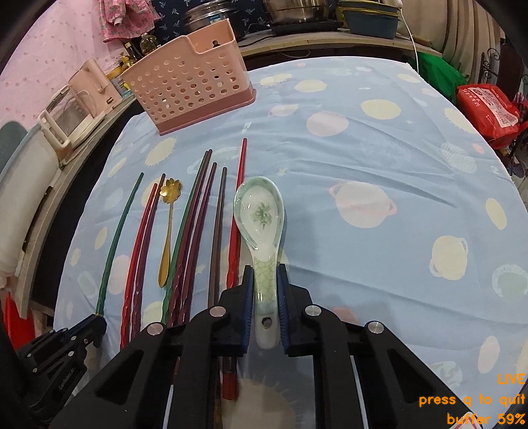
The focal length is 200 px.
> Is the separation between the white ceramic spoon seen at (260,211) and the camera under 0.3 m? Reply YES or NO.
YES
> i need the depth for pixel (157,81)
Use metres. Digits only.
0.223
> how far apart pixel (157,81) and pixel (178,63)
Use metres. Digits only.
0.048
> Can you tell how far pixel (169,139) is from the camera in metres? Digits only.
0.287
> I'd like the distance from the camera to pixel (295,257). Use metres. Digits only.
0.135
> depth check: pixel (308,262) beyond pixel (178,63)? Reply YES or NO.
NO
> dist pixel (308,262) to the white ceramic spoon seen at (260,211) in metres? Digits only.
0.051
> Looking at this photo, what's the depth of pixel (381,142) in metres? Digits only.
0.166
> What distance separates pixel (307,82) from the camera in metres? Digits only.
0.271
